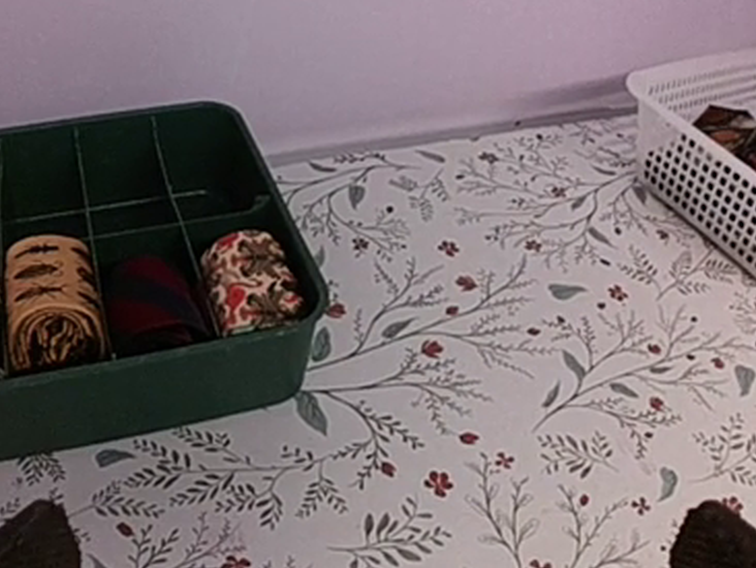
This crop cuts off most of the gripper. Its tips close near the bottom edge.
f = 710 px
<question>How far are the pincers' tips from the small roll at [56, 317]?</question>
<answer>Around 12.4 inches, I'd say.</answer>
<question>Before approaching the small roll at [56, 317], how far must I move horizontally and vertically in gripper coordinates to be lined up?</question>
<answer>Move 6.9 inches to the left and 5.0 inches down.</answer>
